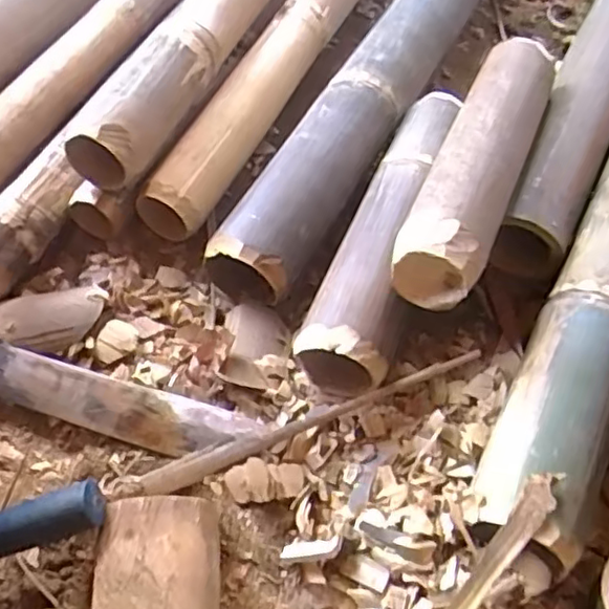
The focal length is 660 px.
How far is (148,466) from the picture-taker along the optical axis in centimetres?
43.1

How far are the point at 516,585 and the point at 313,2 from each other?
0.530 metres

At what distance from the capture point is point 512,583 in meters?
0.350

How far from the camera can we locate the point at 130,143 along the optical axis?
475 millimetres

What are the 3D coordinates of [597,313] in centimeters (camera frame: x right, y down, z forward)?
(19.1, 0.6, 41.9)

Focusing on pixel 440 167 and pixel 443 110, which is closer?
pixel 440 167

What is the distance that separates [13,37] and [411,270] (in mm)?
418

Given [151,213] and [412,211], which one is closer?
[412,211]

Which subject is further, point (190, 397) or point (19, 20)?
point (19, 20)

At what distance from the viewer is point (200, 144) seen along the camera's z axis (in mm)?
521

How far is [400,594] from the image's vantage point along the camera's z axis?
14.48 inches

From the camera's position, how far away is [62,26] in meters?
0.621

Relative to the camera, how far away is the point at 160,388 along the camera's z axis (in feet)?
1.502

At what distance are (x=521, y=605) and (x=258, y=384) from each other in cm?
20.9

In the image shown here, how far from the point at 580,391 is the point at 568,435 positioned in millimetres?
31

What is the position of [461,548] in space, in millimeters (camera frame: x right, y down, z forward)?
(91, 141, 371)

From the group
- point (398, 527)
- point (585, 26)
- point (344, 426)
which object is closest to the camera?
point (398, 527)

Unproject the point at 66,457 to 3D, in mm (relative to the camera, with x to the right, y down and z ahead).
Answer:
(-157, 102, 440)

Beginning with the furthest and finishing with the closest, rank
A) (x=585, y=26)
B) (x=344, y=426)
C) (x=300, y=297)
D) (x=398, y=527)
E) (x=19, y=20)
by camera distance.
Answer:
(x=585, y=26) > (x=19, y=20) > (x=300, y=297) > (x=344, y=426) > (x=398, y=527)

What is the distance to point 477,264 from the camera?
0.411 m

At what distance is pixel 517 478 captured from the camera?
35.5 centimetres

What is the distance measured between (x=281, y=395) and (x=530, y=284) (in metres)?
0.219

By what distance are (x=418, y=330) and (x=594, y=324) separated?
125mm
